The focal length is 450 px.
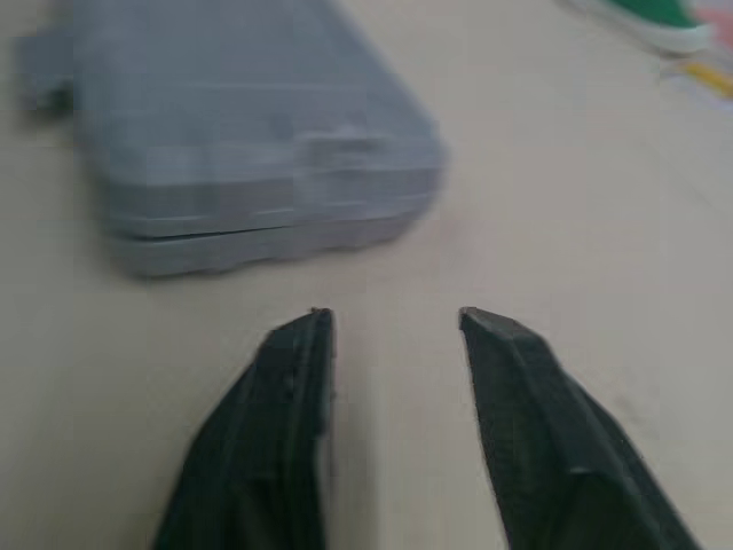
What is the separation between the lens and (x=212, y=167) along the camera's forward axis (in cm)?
11.6

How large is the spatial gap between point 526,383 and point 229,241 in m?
0.09

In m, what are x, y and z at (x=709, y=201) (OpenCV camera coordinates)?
(0.223, -0.050, 0.291)

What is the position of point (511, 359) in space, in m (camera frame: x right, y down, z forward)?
(0.023, 0.013, 0.073)

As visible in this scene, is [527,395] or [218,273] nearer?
[527,395]

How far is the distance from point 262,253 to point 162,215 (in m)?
0.04

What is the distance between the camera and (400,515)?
0.11 meters

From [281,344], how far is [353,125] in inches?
3.78

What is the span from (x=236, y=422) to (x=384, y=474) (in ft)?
0.21

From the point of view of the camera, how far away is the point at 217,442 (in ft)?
0.20

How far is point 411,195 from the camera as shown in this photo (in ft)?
0.52

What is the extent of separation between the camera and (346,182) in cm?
14.1

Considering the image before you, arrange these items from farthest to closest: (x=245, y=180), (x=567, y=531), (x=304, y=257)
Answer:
(x=304, y=257) → (x=245, y=180) → (x=567, y=531)

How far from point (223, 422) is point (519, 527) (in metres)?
0.05

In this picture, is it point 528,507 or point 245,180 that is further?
point 245,180

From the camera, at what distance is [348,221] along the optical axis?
0.481 feet

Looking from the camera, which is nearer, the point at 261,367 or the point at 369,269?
the point at 261,367

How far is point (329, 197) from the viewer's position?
0.453 ft

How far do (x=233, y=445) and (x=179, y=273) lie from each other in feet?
0.29

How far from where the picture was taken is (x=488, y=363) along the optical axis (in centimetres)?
8.1

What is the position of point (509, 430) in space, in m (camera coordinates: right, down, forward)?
(0.022, 0.024, 0.071)

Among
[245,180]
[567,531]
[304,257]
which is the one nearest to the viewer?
[567,531]

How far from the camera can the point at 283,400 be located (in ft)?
0.21
